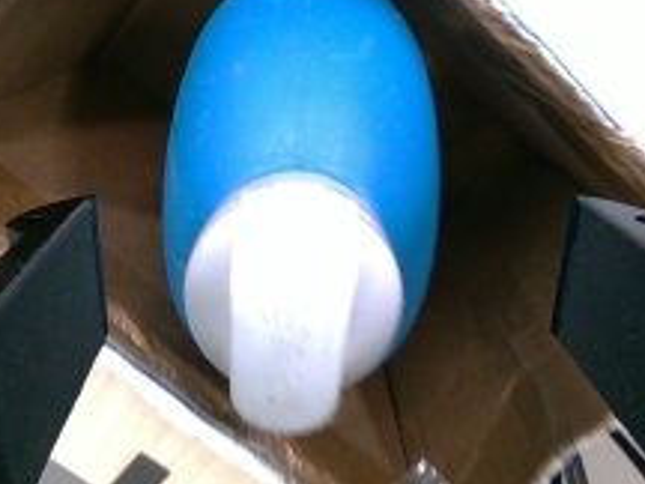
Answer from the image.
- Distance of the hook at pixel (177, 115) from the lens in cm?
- I can't answer that: there isn't a hook in the photo.
- is there a white cap here
Answer yes or no.
- yes
- I'm wondering how far the point at (344, 19) is from the point at (282, 85). (in cm)
- 2.0 centimeters
